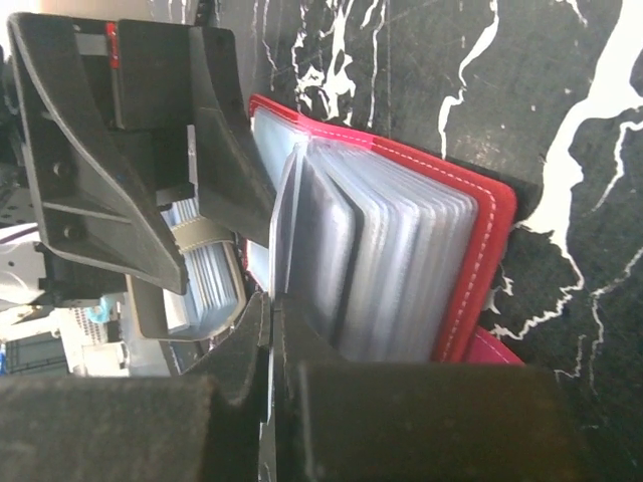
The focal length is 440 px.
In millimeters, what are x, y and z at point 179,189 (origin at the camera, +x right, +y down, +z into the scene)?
(-83, -30, 248)

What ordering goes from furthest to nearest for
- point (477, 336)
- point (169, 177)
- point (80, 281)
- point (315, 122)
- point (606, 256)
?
point (80, 281)
point (169, 177)
point (315, 122)
point (477, 336)
point (606, 256)

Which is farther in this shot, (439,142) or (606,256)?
(439,142)

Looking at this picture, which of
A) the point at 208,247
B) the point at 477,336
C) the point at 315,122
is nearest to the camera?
the point at 477,336

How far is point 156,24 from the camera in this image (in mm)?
200

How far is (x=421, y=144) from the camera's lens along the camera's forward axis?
140 mm

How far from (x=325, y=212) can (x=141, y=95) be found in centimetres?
13.3

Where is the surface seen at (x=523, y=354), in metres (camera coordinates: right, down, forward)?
(0.053, 0.030, 0.119)

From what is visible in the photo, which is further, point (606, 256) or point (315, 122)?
point (315, 122)

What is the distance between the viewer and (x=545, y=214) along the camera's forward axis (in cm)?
11.0

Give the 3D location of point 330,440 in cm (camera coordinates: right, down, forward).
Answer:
(0.1, 1.5, 3.3)

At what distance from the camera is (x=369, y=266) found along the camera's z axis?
4.68 inches

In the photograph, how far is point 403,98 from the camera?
14.4 centimetres

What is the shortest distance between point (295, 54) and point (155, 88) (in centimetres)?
7.2

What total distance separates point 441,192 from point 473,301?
0.105 feet

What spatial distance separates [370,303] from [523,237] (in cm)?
4.3

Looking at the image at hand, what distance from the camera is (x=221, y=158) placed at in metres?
0.219

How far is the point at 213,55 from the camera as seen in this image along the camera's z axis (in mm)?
214

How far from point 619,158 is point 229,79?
17.9cm

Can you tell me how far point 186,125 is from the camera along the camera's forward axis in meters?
0.228

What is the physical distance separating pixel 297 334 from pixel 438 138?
0.073 metres

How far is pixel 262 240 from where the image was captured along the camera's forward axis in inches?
8.28

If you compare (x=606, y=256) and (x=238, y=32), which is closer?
(x=606, y=256)
